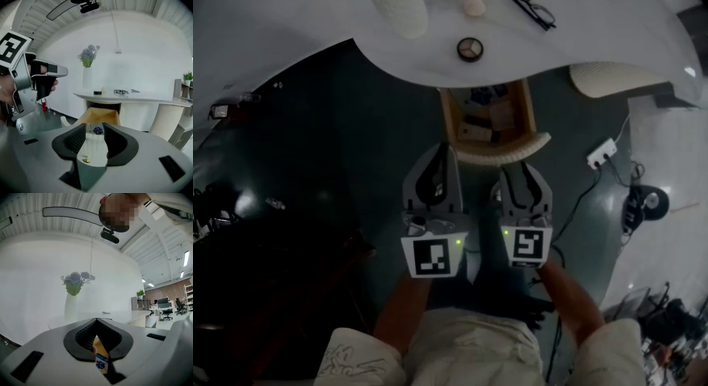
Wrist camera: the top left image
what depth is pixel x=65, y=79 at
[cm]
Approx. 105.9 cm
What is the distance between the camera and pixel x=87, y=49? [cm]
Approx. 30.5 cm
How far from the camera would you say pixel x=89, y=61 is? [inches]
Approx. 13.5 in
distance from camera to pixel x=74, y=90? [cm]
Approx. 104.4 cm
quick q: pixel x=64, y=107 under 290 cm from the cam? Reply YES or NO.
YES
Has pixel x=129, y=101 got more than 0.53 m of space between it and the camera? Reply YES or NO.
NO
